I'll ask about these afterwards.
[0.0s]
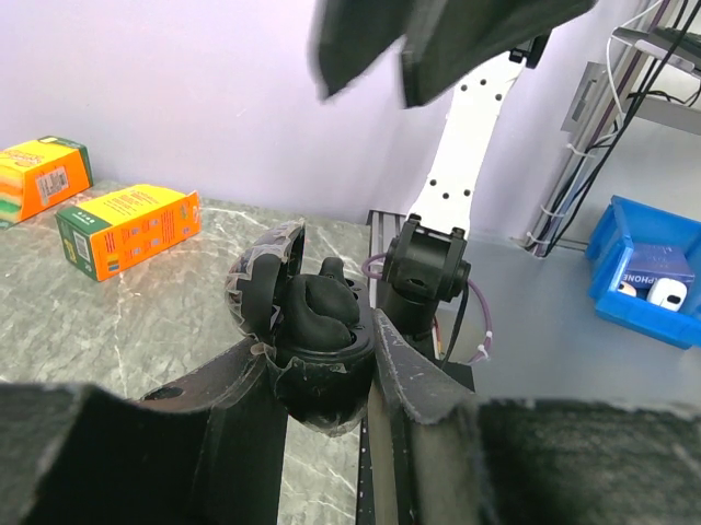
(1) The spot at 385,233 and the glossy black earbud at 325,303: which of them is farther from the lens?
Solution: the spot at 385,233
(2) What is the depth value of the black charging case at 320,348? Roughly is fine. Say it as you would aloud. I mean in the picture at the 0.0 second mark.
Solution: ten centimetres
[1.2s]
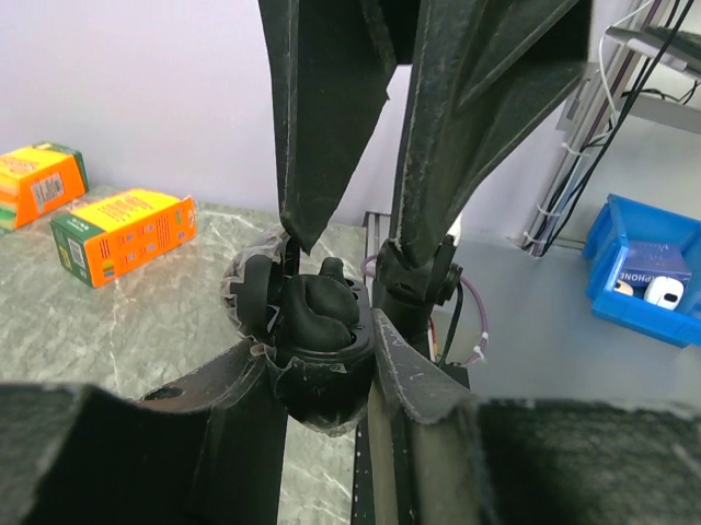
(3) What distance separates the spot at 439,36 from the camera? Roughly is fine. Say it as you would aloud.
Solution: eight centimetres
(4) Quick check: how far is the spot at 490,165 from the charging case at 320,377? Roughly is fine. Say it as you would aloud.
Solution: seven centimetres
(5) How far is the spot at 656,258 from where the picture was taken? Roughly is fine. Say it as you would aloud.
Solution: sixty-eight centimetres
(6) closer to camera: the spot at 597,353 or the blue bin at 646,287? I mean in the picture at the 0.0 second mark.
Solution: the spot at 597,353
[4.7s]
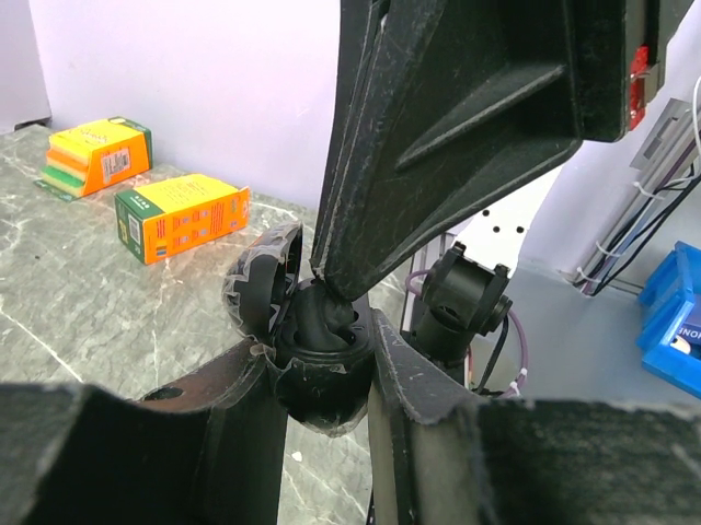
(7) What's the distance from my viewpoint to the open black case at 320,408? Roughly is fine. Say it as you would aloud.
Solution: ten centimetres
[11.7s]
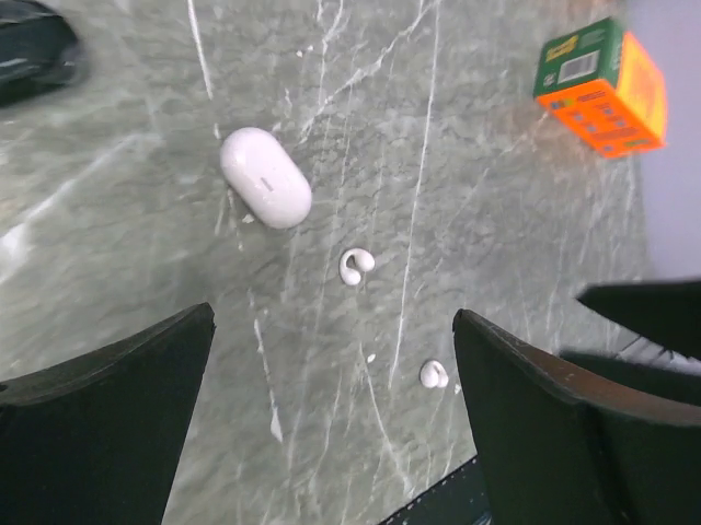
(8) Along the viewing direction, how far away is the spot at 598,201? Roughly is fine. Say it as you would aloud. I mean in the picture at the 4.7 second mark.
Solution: sixty-eight centimetres
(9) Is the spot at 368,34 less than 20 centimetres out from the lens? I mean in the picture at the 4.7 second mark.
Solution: yes
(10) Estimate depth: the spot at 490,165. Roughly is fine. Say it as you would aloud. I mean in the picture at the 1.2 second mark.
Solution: eleven centimetres
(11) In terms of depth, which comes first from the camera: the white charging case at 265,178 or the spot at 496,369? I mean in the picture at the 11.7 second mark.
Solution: the spot at 496,369
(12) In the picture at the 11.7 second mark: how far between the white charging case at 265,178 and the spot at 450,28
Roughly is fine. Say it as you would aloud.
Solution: twenty-four centimetres
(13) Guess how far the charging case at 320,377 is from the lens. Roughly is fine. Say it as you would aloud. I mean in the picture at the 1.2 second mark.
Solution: nine centimetres
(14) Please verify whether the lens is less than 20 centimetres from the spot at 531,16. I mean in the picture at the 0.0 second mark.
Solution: yes
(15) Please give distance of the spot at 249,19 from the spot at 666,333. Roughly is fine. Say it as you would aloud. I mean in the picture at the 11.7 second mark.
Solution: thirty centimetres
